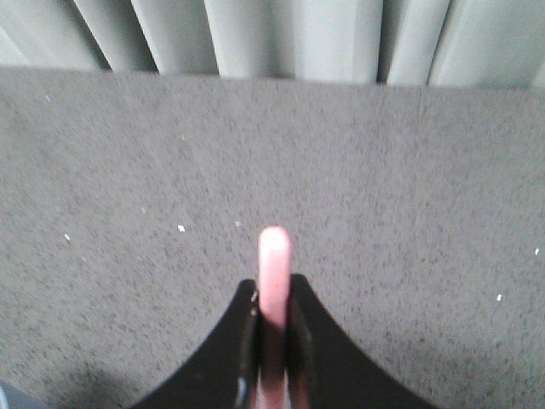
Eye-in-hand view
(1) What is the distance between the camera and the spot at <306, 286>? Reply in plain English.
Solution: Roughly 10.6 cm.
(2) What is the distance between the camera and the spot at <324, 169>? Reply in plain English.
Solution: Roughly 40.7 cm.
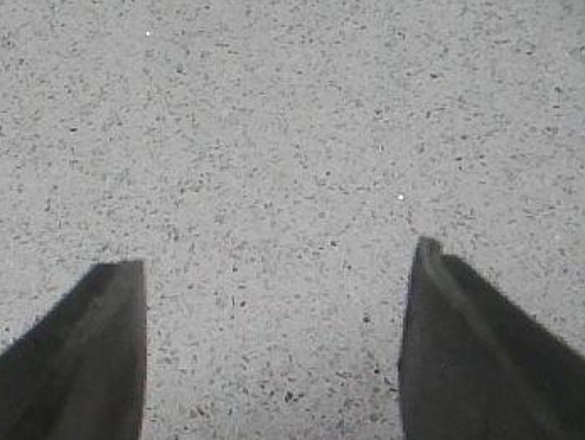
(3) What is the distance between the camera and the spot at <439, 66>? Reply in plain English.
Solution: Roughly 37.3 cm.
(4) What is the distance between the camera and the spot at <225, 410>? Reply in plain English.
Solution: Roughly 31.3 cm.
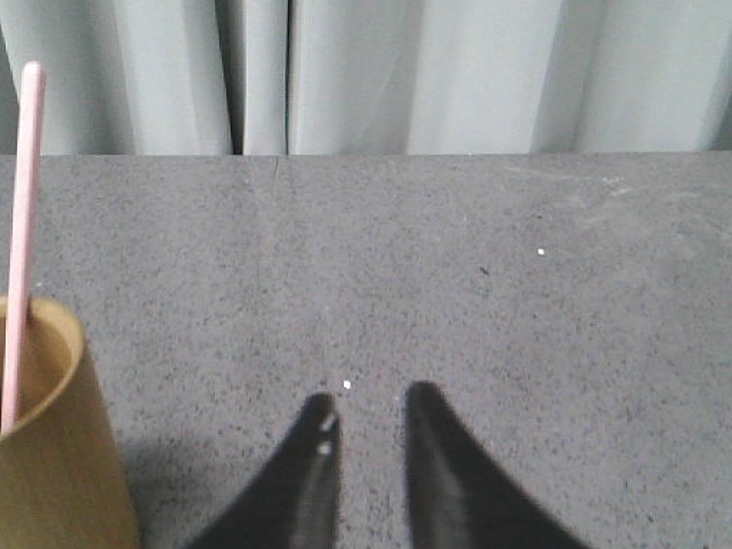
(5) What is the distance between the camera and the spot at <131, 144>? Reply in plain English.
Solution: Roughly 69.1 cm.
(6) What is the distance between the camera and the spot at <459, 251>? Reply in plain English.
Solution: Roughly 54.6 cm.
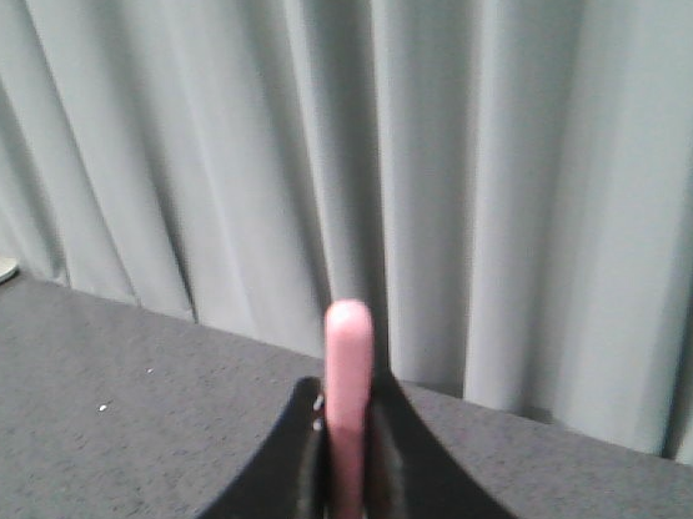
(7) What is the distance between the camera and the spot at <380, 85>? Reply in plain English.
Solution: Roughly 52.7 cm.
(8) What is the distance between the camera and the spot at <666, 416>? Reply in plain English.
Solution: Roughly 56.6 cm.
